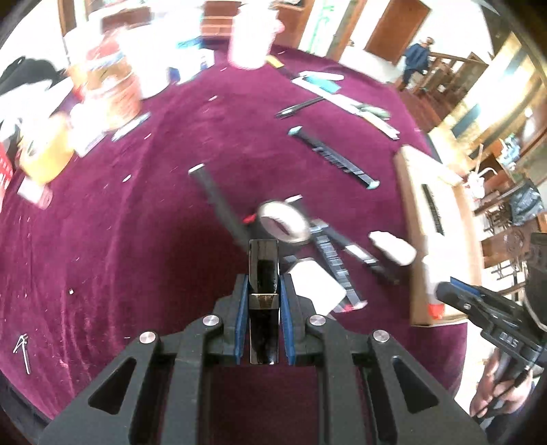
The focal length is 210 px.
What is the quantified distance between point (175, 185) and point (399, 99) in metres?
0.70

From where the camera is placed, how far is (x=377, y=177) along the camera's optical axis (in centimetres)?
30.1

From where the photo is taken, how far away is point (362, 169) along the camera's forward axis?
0.30 m

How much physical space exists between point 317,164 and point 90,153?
338 millimetres

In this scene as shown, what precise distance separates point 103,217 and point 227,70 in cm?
36.0

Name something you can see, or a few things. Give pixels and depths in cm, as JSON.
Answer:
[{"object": "flat glossy black bar", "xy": [263, 260], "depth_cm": 11.7}]

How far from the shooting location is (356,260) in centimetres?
23.6

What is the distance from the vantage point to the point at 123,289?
0.568 feet

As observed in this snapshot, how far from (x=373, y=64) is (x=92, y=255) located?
4.55 m

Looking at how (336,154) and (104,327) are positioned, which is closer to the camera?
(104,327)

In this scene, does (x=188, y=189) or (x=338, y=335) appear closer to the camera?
(x=338, y=335)

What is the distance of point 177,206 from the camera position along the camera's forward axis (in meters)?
0.22

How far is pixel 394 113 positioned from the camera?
420mm

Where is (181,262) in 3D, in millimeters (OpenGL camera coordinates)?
(-82, -38, -198)

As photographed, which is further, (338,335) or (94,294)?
(94,294)

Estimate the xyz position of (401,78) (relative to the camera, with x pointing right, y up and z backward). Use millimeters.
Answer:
(2059, 2161, -2044)

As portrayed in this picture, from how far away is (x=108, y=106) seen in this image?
197mm

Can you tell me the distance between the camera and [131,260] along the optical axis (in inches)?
7.33
